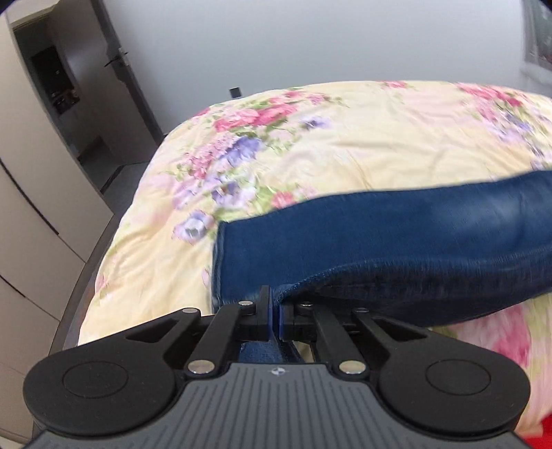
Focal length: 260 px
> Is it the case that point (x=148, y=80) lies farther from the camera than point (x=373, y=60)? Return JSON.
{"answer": true}
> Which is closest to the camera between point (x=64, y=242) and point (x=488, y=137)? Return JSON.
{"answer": "point (x=488, y=137)"}
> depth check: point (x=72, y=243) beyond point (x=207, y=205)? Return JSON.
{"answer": true}
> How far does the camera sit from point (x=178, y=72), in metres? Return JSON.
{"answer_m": 1.79}
